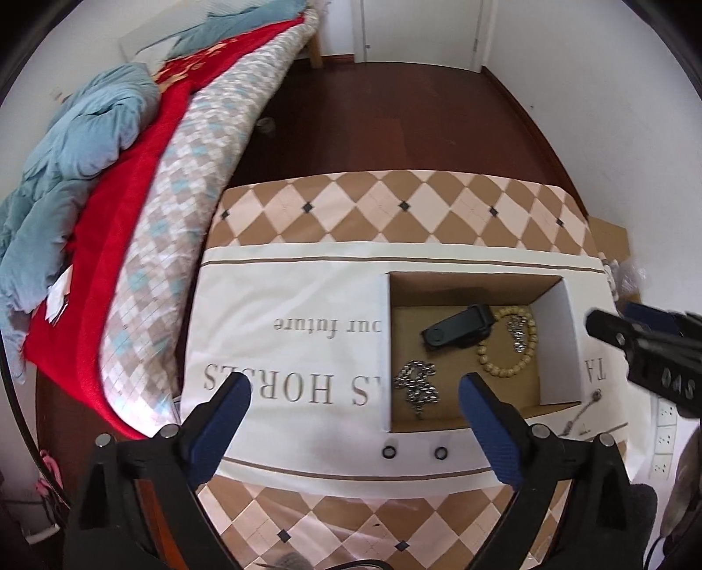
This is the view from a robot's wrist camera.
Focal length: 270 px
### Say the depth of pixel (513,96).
106.9cm.

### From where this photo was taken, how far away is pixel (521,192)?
31.9cm.

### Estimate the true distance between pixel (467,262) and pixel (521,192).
17.1cm.

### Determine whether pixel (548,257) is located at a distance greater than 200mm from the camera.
Yes.

